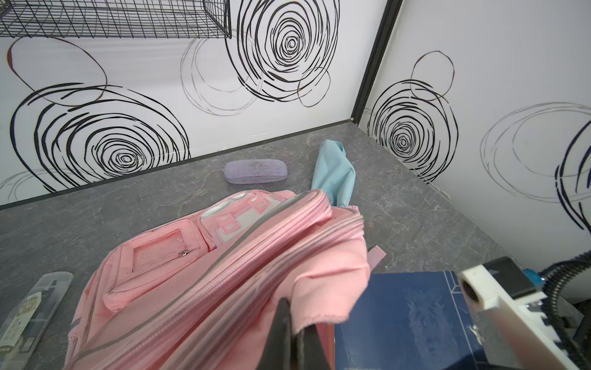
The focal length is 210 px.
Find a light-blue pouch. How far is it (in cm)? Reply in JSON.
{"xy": [333, 179], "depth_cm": 49.2}
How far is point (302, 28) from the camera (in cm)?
53.4
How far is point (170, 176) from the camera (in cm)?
52.1
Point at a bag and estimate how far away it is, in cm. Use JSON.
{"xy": [247, 266], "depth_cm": 12.7}
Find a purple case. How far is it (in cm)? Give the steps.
Pixel: (247, 171)
Endpoints: (223, 172), (287, 170)
Size in the image = √((287 - 223)² + (172 - 170)²) = 64 px
Actual size ≈ 15.7 cm
Depth = focal length · actual size / size in the image = 210 · 15.7 / 64 = 51.5 cm
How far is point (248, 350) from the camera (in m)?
0.10
